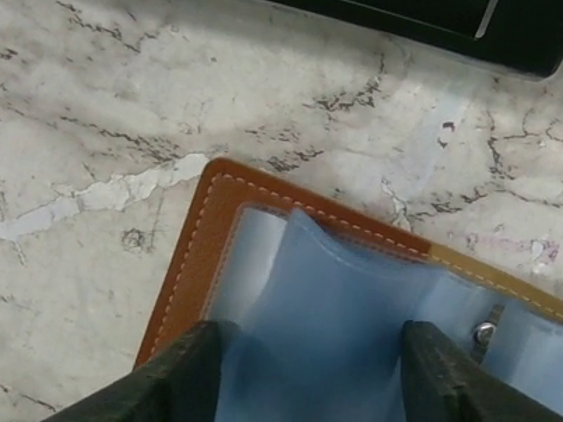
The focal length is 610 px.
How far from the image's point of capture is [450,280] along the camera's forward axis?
144 millimetres

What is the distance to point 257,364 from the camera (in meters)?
0.15

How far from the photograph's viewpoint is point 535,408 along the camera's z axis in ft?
0.28

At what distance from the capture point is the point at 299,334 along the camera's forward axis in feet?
0.48

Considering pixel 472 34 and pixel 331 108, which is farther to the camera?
pixel 331 108

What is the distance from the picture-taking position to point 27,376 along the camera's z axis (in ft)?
0.57

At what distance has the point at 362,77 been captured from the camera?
5.68 inches

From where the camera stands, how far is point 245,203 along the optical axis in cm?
15.3

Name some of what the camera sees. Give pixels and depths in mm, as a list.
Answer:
- wallet [189,256]: 158 mm

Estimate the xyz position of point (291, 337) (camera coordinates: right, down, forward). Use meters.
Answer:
(0.003, 0.031, 0.147)

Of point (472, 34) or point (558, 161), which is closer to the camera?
point (472, 34)

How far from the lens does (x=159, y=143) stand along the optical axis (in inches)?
6.15

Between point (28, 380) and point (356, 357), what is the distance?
9.4 cm

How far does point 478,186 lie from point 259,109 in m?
0.06

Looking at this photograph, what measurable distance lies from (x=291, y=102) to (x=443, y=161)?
39 mm

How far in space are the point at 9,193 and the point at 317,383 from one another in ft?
0.31

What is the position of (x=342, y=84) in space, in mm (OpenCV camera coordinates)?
(15, -30, 145)
